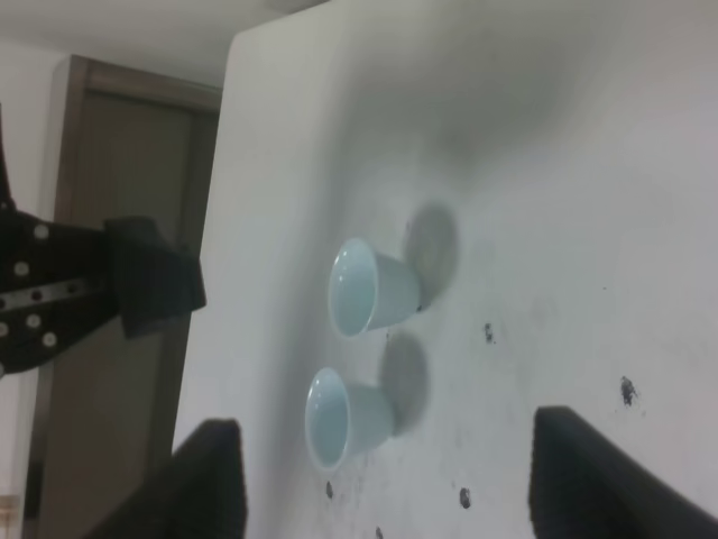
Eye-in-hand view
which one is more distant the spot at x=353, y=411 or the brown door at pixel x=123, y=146 The brown door at pixel x=123, y=146.
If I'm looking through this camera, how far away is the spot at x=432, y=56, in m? 0.399 m.
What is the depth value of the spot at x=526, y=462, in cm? 30.3 cm.
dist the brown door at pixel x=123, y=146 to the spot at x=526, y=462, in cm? 133.6 cm.
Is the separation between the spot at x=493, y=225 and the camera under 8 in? Nope.
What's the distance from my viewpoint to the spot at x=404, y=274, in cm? 37.4 cm.
